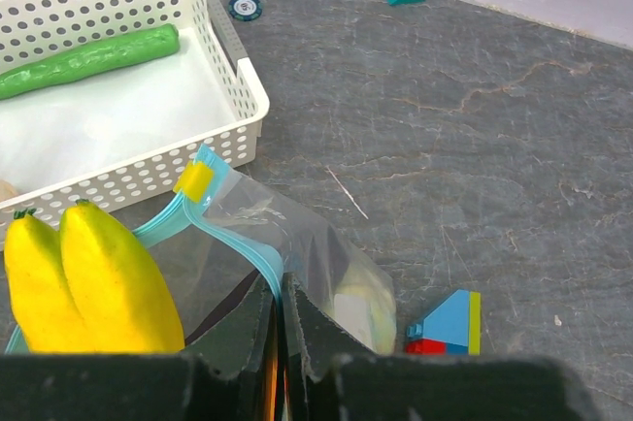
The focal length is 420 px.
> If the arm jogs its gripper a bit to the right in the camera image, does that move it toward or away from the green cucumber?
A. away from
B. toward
A
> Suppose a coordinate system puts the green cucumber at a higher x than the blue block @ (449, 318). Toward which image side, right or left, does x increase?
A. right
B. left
B
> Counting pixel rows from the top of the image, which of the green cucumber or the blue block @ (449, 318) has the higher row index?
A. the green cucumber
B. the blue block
B
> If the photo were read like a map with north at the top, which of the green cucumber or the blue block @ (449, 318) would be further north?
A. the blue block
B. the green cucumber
B
